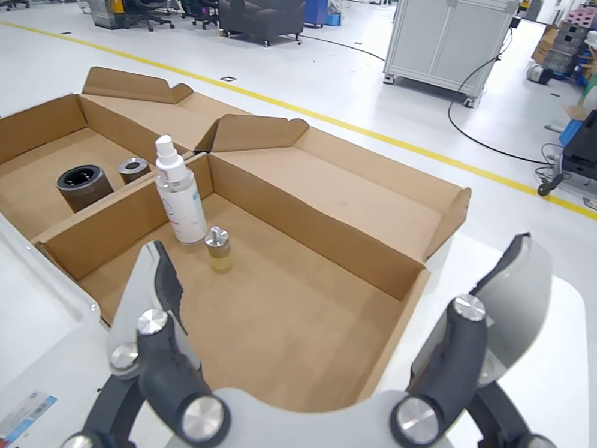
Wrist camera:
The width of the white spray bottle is 4.1 centimetres.
